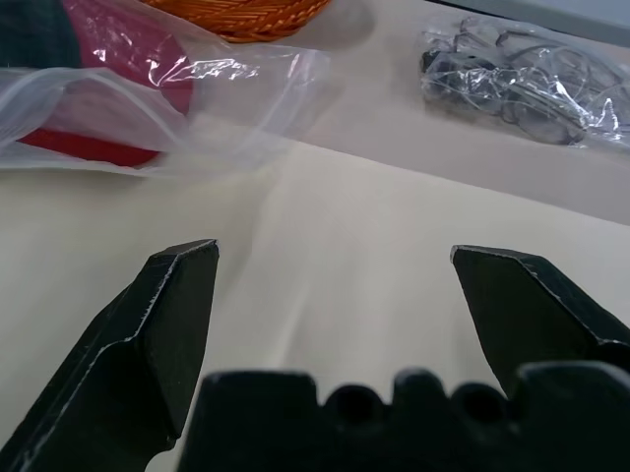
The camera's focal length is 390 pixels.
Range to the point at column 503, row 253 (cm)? 8.2 cm.
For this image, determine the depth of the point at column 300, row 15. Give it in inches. 13.3 in.
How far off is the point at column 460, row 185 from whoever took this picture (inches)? 10.2 in.
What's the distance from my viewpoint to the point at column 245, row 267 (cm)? 19.1 cm.
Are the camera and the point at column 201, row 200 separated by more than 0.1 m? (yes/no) Yes.
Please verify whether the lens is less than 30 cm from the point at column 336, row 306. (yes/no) Yes.
